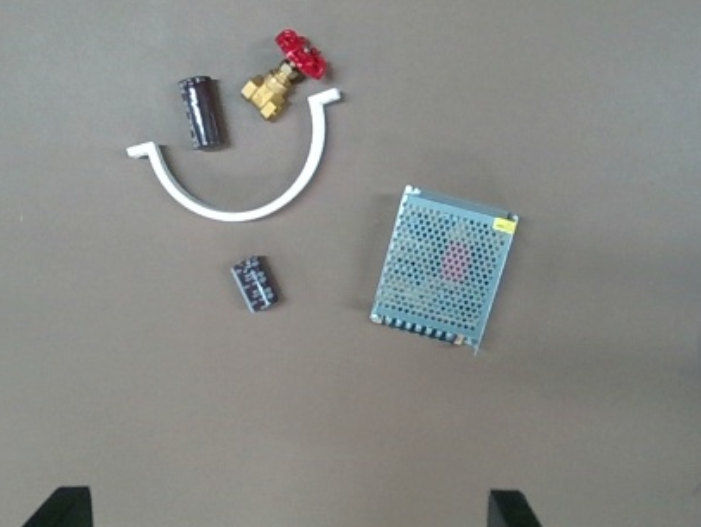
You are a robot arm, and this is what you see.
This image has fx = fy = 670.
The distance between the lens and the spot at (197, 64) is six hundred nine millimetres.
As far as I can tell, the spot at (128, 99) is six hundred eighteen millimetres from the camera.
Of the capacitor seen at (202, 111) and the spot at (7, 508), the more distant from the viewpoint is the spot at (7, 508).
The depth of the spot at (54, 413) is six hundred seventy-one millimetres.
The spot at (140, 142) lies at a distance from the capacitor seen at (202, 111) of about seventy-eight millimetres.
From the lens, the spot at (140, 142) is about six hundred twenty-three millimetres away.
From the viewpoint of this photo, the spot at (425, 462) is six hundred fifty-eight millimetres away.
The depth of the spot at (12, 355) is six hundred sixty-four millimetres.
